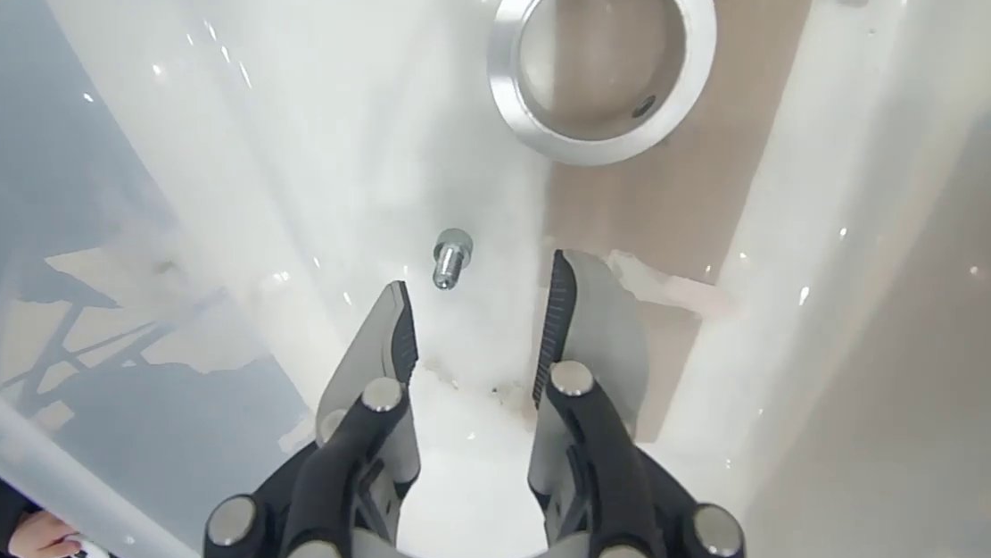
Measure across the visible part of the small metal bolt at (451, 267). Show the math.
True span ≈ 2.0 cm
Endpoints: (451, 289), (453, 228)
Span in pixels = sqrt((453 - 451)^2 + (289 - 228)^2) = 61 px
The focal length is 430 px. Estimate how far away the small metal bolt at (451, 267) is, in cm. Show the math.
Depth = focal length * true span / span in pixels = 430 * 2.0 / 61 = 14.1 cm
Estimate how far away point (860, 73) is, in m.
0.104
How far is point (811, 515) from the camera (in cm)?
17.3
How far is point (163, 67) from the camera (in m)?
0.115
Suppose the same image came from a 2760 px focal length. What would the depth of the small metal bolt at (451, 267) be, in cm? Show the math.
Depth = focal length * true span / span in pixels = 2760 * 2.0 / 61 = 90.5 cm
